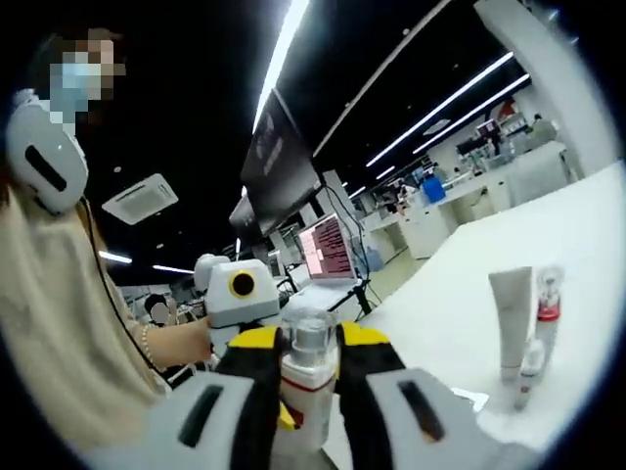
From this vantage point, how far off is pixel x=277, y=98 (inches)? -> approx. 19.6 in
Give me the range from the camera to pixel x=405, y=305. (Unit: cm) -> approx. 57.0 cm
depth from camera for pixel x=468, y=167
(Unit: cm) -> approx. 379.9 cm
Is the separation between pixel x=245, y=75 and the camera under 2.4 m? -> yes
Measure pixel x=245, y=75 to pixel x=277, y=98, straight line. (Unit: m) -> approx. 1.521 m
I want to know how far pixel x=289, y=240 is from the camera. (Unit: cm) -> approx. 450.8 cm
